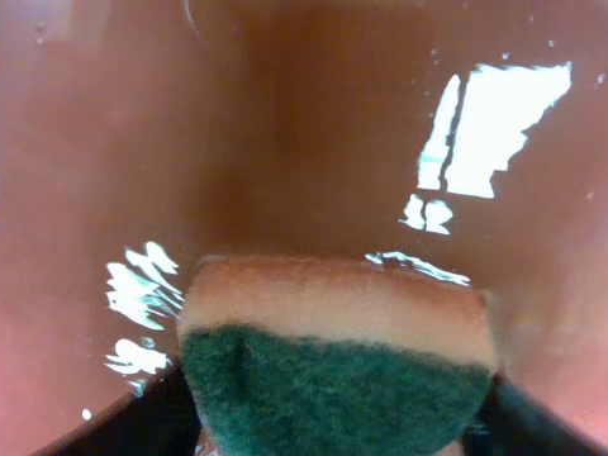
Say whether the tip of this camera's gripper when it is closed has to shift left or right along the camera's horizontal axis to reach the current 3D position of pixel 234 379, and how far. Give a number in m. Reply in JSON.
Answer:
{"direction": "left", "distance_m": 0.017}

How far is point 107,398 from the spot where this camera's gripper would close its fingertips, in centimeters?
5.3

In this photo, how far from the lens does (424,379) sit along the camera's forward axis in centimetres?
6.6

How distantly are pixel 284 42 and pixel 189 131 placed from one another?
2.3cm

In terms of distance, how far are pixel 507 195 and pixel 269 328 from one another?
2.00 inches

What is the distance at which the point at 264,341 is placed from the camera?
0.068m

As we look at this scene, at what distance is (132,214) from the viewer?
8.4 centimetres

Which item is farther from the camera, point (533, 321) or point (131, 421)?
point (533, 321)

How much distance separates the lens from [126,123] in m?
0.078

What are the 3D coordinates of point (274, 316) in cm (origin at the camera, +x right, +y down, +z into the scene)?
(-0.5, 1.5, 6.9)

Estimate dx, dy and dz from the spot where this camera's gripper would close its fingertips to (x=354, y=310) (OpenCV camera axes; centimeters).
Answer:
(0.3, -2.0, -2.6)

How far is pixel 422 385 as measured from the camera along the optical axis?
0.067 metres

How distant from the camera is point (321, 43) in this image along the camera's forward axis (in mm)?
70

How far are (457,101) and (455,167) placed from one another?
0.039 ft

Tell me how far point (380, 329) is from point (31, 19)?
79 millimetres

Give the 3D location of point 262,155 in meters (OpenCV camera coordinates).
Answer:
(-0.008, -0.014, 0.077)

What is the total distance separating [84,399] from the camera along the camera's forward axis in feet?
0.330

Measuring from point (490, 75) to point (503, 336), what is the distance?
54 millimetres

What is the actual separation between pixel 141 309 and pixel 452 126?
0.074 metres

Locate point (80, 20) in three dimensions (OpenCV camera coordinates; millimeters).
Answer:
(-38, -35, 72)

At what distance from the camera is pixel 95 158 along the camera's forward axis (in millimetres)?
80

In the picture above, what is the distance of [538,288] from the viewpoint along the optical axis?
0.269 ft
